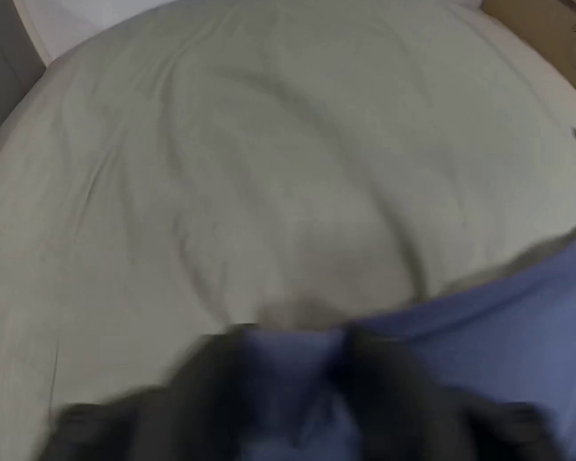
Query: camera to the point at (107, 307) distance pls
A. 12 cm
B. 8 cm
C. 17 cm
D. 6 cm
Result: A
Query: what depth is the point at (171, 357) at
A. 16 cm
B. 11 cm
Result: B
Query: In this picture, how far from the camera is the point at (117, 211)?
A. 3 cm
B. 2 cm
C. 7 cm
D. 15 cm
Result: D
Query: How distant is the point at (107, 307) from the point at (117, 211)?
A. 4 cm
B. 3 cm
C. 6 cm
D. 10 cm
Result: C
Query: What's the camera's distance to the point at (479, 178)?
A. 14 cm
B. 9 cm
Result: A
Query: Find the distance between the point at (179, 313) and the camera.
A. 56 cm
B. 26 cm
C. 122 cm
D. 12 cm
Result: D
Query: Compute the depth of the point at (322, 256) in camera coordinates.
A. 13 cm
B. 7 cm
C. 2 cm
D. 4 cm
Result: A
